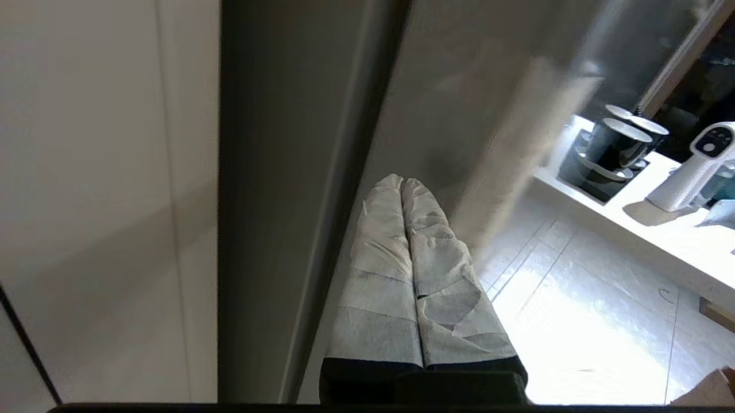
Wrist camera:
How do the spot at <594, 219> and the spot at <640, 320> compare, which is closer to the camera?
Answer:
the spot at <594, 219>
How do the spot at <712, 234> and the spot at <597, 257> compare, which is closer to the camera?
Answer:
the spot at <712, 234>
How do the spot at <616, 280> and the spot at <712, 386> compare, which is closer to the camera?
Answer:
the spot at <712, 386>
Distance of the spot at <567, 251> from the lens? Roughly is fine.
Answer:
around 1.9 m
